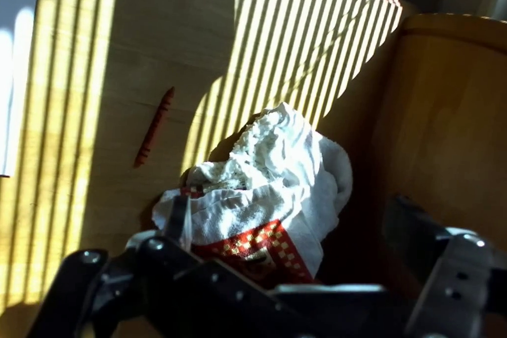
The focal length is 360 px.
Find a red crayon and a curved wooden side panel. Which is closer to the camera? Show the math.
Red crayon: pixel (153, 126), depth ≈ 37.1 cm
Curved wooden side panel: pixel (466, 115), depth ≈ 41.1 cm
Depths: 37.1 < 41.1
Answer: red crayon
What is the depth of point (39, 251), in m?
0.356
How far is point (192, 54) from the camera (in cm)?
37.3
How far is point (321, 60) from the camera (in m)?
0.445
